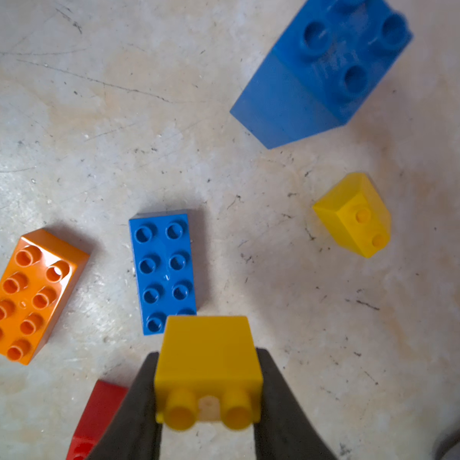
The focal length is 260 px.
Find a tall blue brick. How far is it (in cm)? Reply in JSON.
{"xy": [324, 72], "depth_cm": 8.0}
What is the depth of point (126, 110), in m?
0.148
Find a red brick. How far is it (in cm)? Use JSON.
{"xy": [97, 414], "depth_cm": 14.9}
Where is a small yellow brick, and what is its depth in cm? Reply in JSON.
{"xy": [204, 342], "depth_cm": 9.0}
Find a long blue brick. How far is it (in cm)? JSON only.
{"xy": [163, 270], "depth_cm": 14.4}
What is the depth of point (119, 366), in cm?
17.2
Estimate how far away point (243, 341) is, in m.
0.091
